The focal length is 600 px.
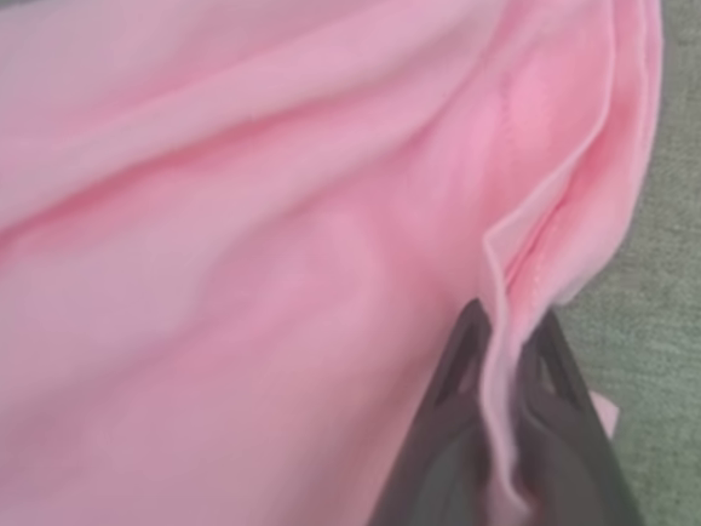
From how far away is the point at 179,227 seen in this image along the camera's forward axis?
113mm

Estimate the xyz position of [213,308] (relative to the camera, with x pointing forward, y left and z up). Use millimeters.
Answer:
(113, 23, -8)

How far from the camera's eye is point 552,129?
0.097 metres

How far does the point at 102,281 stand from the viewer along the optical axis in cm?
11.6

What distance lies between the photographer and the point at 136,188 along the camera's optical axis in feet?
0.380

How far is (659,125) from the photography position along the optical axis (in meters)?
0.098

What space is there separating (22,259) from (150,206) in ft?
0.080

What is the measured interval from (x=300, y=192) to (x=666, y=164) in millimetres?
65

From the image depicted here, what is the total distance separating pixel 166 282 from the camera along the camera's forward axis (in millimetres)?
113

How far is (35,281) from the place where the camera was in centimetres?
11.8

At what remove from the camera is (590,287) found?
0.100 m

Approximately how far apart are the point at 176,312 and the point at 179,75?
0.042 m

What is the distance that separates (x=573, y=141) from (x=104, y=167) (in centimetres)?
8.2

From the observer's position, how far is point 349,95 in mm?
107

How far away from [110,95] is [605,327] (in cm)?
9.7

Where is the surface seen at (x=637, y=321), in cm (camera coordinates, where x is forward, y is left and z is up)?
(9.8, -5.0, -1.0)

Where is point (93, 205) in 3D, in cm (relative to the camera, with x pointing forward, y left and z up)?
(11.7, 4.4, 1.0)
